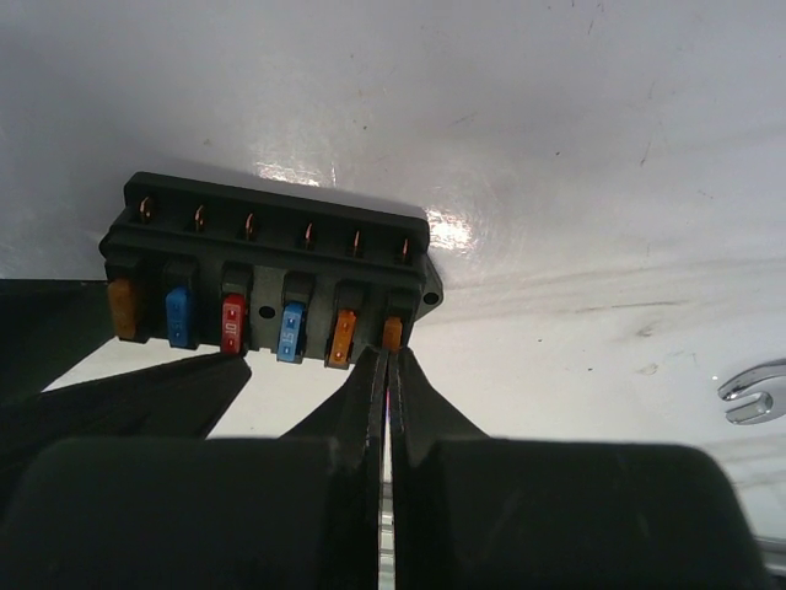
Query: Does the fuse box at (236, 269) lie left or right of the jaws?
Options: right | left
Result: left
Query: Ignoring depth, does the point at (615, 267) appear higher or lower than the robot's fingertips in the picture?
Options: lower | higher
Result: higher
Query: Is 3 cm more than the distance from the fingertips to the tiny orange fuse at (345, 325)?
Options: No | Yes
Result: Yes
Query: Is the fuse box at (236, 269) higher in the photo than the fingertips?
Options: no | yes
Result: yes
